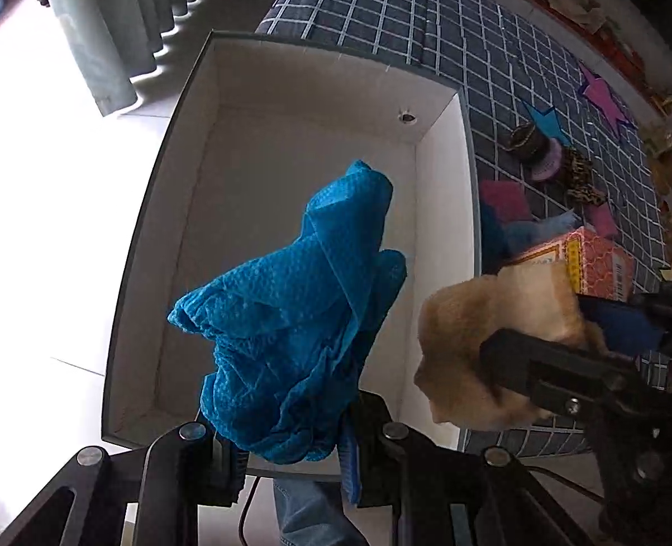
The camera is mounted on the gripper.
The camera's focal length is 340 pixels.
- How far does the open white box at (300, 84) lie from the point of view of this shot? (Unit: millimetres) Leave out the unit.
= 257
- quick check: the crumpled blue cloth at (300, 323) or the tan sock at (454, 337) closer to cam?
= crumpled blue cloth
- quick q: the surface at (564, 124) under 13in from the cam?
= no
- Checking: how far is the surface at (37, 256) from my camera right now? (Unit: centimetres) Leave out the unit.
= 67.6
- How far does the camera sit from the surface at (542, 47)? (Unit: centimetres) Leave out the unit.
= 46.5
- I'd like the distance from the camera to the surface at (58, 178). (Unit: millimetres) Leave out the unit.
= 726
